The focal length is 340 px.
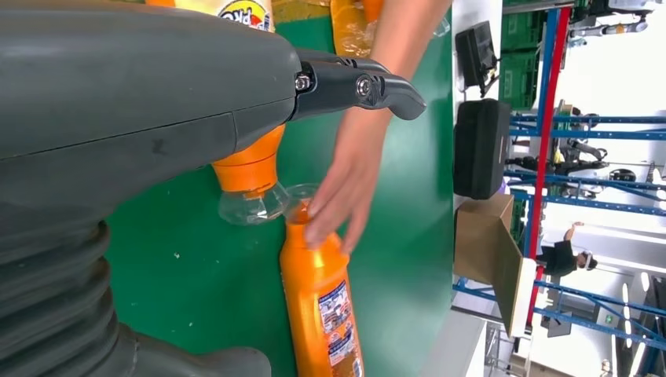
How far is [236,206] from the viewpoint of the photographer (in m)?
0.31

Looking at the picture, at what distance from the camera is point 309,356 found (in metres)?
0.41

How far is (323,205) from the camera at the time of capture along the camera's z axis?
36.4 cm
